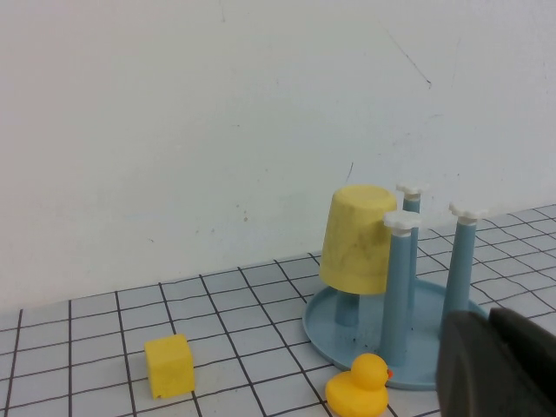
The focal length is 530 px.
Prompt: What's the spatial distance between the surface at x=38, y=321 and the cup stand seen at x=326, y=328? I need it in cm. Digits only.
Response: 28.0

Prompt: Can you tell how far the cup stand seen at x=326, y=328 is from the camera? I need it in cm. Digits only.
Response: 50.5

Prompt: How far away from the viewer does the surface at x=38, y=321 sit? I need it in cm. Digits only.
Response: 52.0

